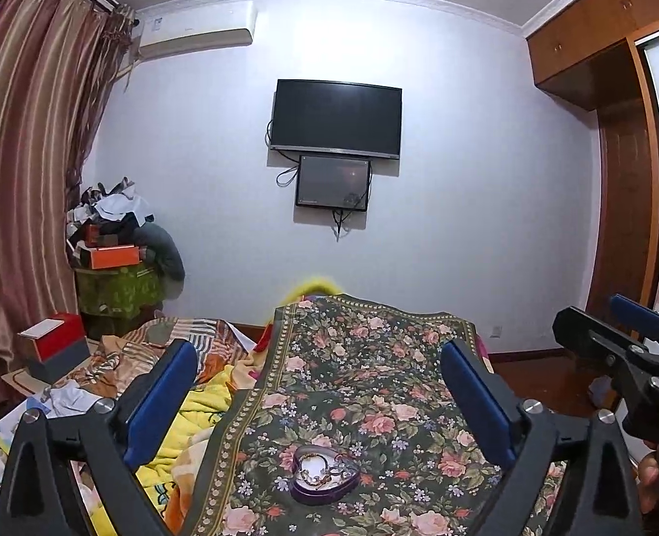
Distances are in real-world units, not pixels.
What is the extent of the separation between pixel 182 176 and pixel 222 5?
1217 millimetres

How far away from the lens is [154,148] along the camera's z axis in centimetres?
162.4

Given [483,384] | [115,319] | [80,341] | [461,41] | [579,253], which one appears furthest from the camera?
[579,253]

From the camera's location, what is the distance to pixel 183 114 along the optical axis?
159.5cm

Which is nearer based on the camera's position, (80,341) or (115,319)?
(80,341)

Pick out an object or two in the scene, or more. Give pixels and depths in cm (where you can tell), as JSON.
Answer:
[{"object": "cluttered green stand", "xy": [119, 285], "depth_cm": 131.0}, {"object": "purple heart-shaped jewelry box", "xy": [324, 476], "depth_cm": 35.2}, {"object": "floral cloth", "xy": [367, 384], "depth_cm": 66.3}, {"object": "wooden wardrobe", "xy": [633, 186]}]

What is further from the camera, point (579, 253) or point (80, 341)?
point (579, 253)

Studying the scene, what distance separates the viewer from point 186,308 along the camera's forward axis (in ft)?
5.974

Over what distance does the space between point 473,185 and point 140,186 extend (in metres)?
2.151

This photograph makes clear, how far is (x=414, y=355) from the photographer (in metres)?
0.906

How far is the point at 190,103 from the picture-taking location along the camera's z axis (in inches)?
62.36

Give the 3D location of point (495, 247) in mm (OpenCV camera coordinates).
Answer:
(1078, -127, 1751)

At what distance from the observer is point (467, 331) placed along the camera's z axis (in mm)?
1047

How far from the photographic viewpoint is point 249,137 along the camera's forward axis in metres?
1.632

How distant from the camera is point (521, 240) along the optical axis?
1.743 m

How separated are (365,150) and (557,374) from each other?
6.899ft

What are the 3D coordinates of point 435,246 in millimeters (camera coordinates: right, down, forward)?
(644, -129, 1752)

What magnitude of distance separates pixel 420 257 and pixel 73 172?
233.1cm
